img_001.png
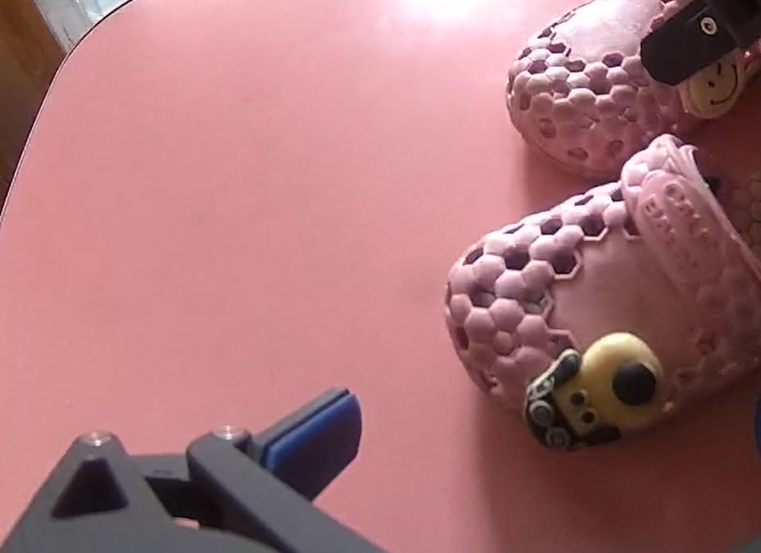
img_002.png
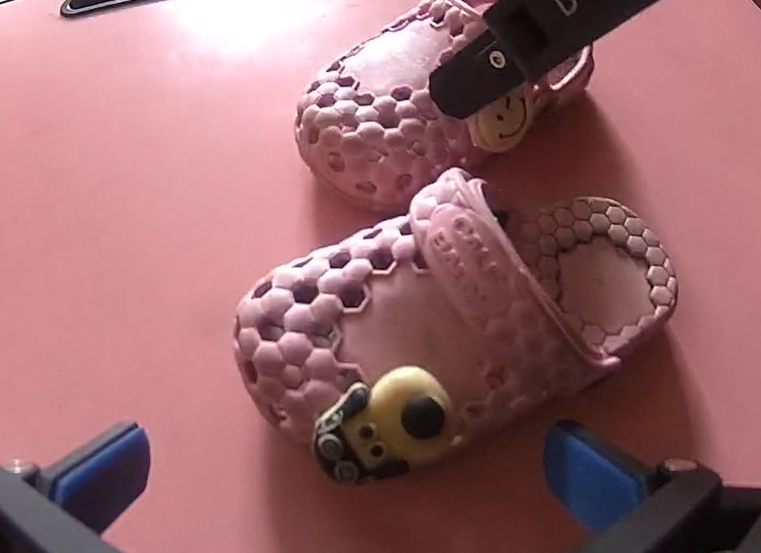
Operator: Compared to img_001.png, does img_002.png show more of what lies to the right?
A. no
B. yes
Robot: B
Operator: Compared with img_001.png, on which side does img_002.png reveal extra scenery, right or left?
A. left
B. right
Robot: B
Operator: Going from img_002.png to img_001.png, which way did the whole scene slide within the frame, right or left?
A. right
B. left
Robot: A
